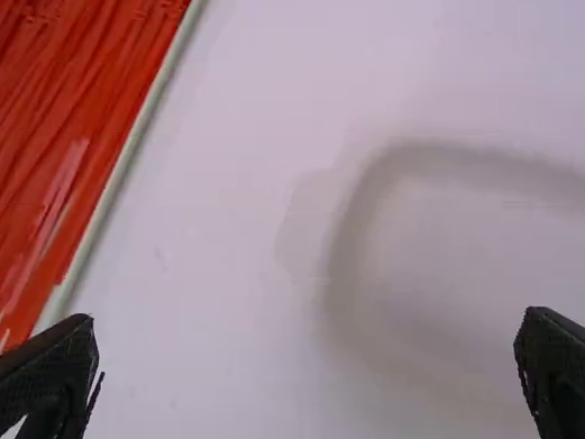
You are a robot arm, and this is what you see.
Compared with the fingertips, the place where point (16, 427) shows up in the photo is lower.
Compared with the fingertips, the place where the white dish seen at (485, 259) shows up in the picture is higher.
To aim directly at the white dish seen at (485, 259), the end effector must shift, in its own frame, down.
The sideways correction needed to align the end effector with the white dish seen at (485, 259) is 10.1 centimetres right.
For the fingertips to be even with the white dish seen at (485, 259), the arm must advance 13.5 centimetres.
